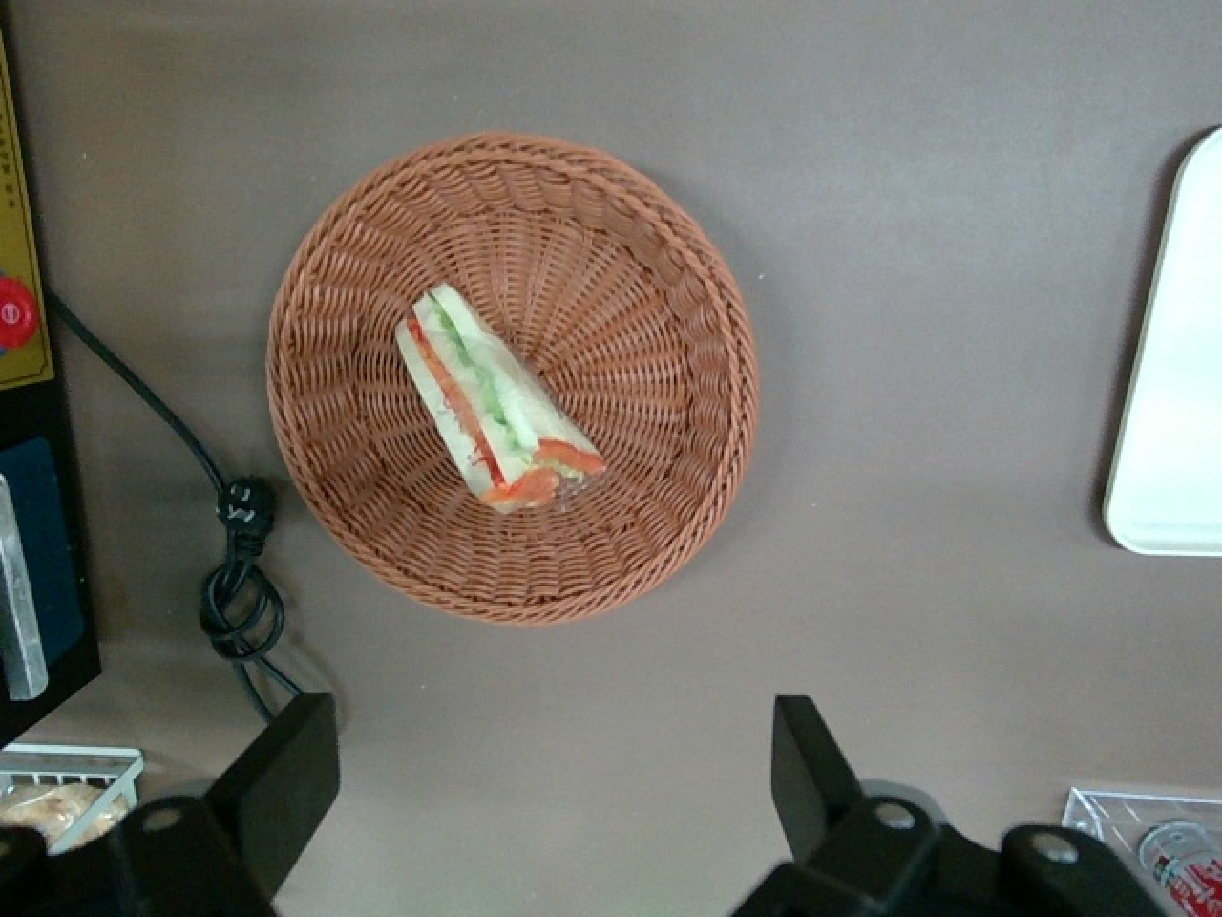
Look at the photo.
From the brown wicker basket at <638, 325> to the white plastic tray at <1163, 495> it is 360 millimeters.
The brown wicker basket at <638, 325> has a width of 292 millimeters.
